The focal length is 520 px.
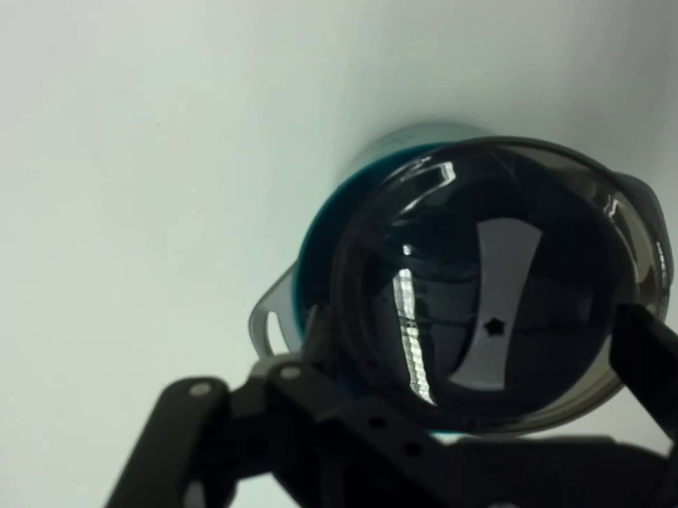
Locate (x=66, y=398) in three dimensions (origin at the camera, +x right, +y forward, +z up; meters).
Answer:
(-0.161, 0.320, -0.086)

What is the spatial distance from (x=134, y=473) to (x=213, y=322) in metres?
0.20

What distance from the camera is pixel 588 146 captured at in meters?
0.23

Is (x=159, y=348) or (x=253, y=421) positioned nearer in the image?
(x=253, y=421)

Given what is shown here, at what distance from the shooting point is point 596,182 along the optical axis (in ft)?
0.51

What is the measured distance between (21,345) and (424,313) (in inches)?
9.94

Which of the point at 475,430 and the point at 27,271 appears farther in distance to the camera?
the point at 27,271

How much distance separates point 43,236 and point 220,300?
9.7 cm

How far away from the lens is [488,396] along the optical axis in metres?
0.18

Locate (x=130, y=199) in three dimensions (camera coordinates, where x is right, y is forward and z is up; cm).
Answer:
(-10.5, 27.0, 2.8)

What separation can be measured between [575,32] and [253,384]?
200mm

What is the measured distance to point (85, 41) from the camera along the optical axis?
0.801 feet

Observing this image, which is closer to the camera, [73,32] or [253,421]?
[253,421]

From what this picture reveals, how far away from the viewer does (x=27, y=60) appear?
251mm

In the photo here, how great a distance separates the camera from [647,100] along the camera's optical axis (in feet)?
0.73

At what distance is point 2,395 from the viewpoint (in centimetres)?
32.4

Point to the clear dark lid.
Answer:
(433, 311)

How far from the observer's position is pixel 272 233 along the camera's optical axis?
267 mm
